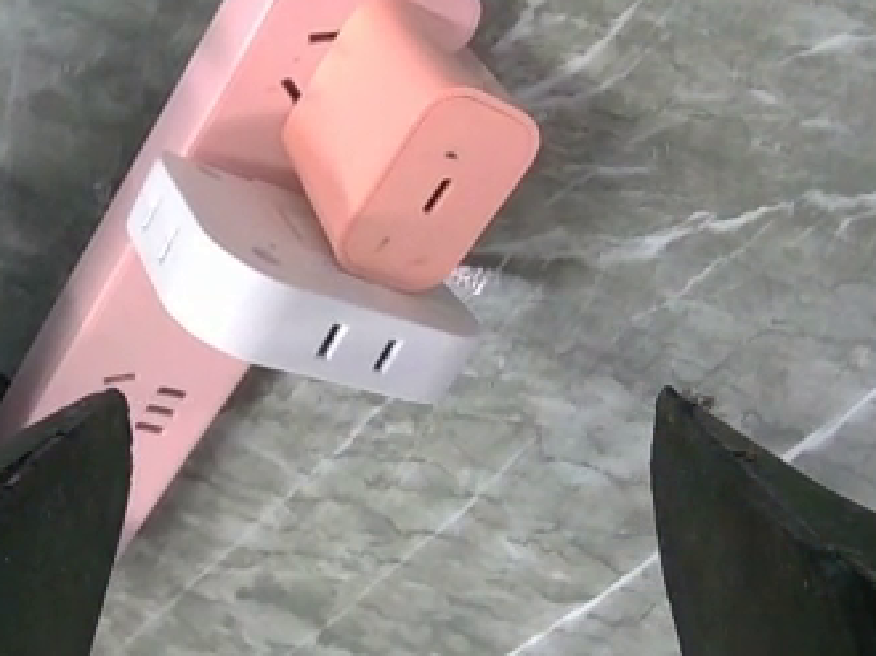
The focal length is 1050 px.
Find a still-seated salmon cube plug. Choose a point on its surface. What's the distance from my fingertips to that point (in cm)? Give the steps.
Where the fingertips would meet: pixel (383, 419), depth ≈ 14.9 cm
Still-seated salmon cube plug: pixel (407, 142), depth ≈ 18.7 cm
Ahead = object depth - fingertip depth = 18.7 - 14.9 = 3.8 cm
Right of the fingertips ≈ 0.3 cm
Down from the fingertips ≈ -4.5 cm
Distance = √(ahead² + right² + down²) = √(3.8² + 0.3² + (-4.5)²) = 5.9 cm
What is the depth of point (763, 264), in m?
0.235
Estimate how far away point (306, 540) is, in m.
0.296
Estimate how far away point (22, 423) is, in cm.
25.8
